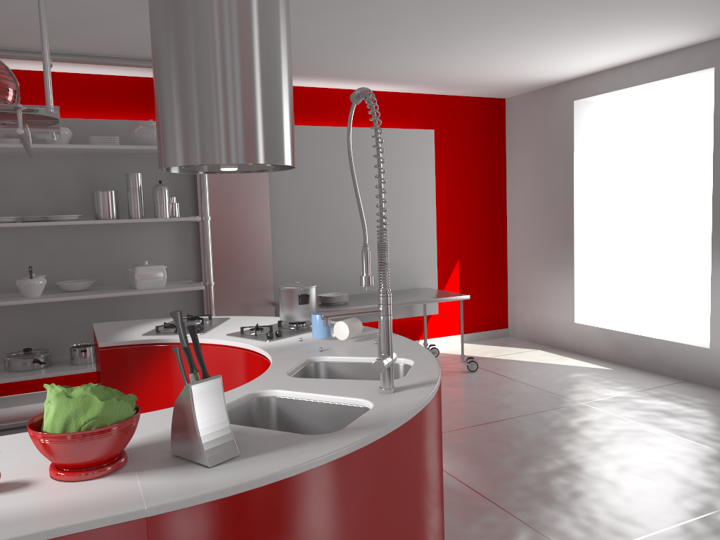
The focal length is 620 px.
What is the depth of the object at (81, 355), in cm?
450.8
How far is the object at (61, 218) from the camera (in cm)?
430.1
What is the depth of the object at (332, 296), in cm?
519.4
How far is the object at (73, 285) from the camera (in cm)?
455.4
